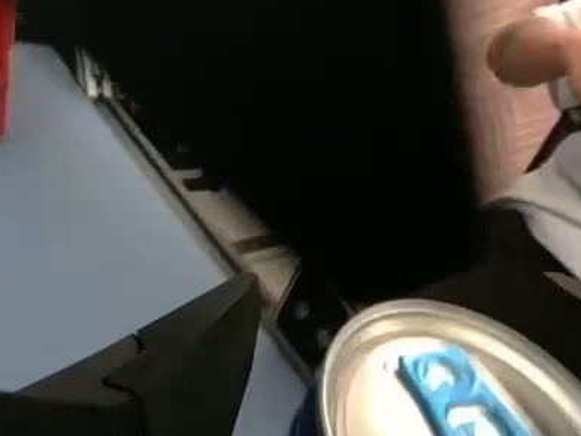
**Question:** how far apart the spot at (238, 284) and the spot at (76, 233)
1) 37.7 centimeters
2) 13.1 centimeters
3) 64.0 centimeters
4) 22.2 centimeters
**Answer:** 4) 22.2 centimeters

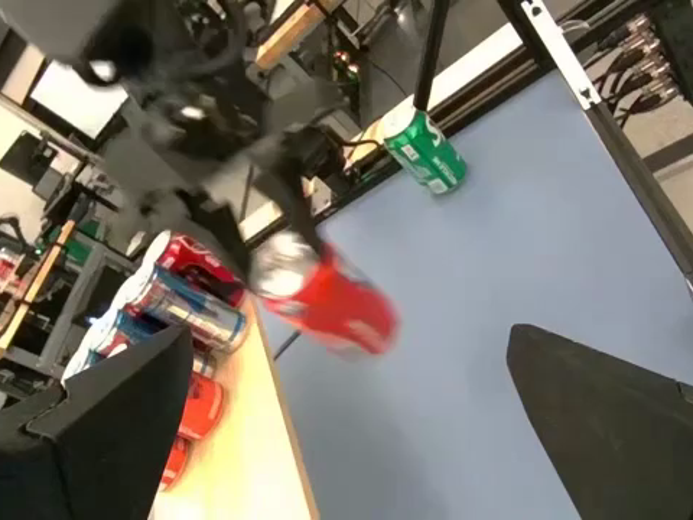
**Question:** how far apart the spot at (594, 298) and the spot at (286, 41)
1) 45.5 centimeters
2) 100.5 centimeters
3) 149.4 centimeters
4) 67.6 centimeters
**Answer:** 4) 67.6 centimeters

